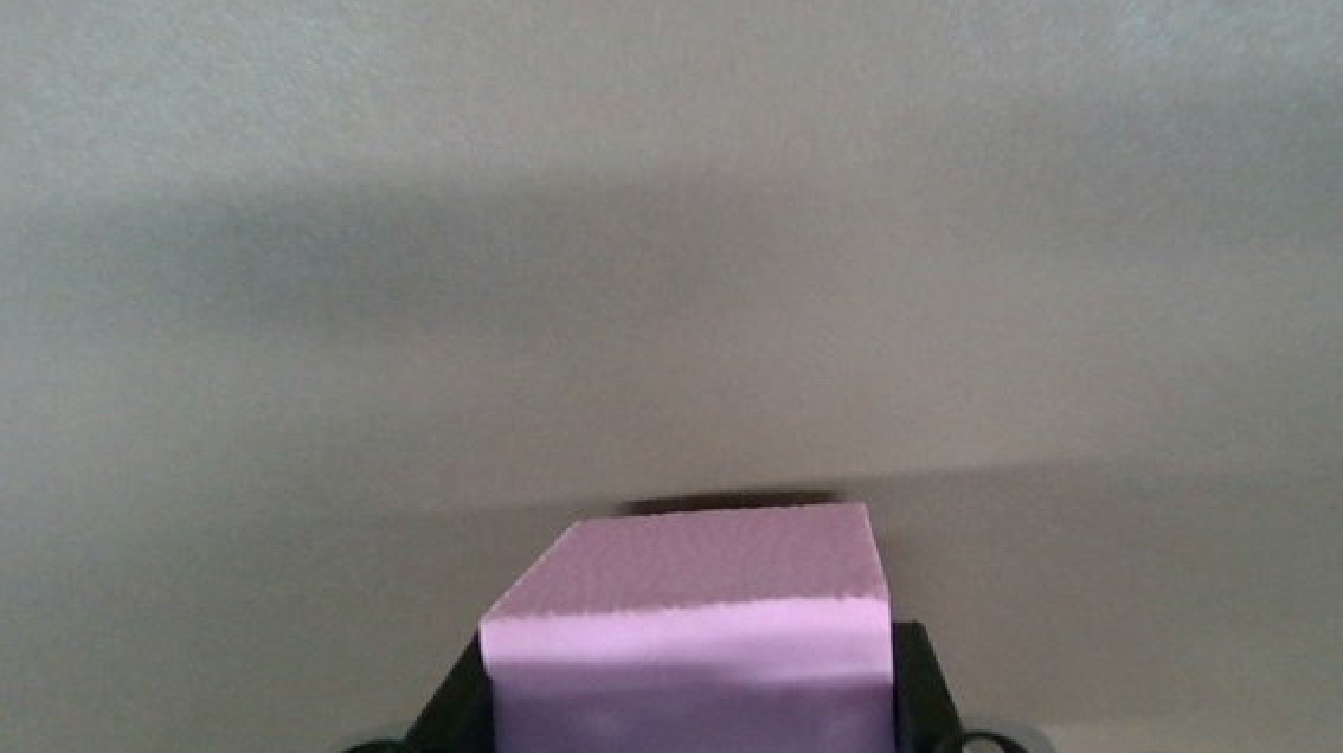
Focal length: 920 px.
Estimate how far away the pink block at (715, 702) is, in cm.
13.5
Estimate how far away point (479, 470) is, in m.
0.201
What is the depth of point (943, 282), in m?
0.187
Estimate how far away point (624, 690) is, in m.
0.133
